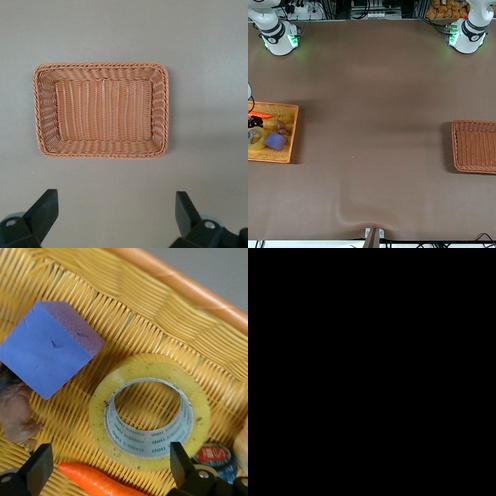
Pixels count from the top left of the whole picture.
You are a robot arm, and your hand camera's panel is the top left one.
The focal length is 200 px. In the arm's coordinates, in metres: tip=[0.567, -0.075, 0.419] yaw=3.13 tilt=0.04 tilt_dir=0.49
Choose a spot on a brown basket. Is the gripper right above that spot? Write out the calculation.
Brown basket: at (102, 66)
Going straight down, the gripper lands at: (131, 132)
Offset right in the image ≈ -0.068 m
Offset up in the image ≈ 0.176 m
Image right, in the arm's axes = (cos(yaw), sin(yaw)) = (cos(3.13), sin(3.13)) = (-1.000, 0.012)
Image up, in the arm's axes = (-sin(yaw), cos(yaw)) = (-0.012, -1.000)
Move = offset right × image right + offset up × image up = -0.068 × (-1.000, 0.012) + 0.176 × (-0.012, -1.000) = (0.066, -0.177) m
New position = tip + move = (0.567, -0.075) + (0.066, -0.177) = (0.633, -0.252) m
Length of the move = √(0.066² + (-0.177)²) = 0.189 m
Lined up (within 0.02 m)? 0.189 ≥ 0.02, so no
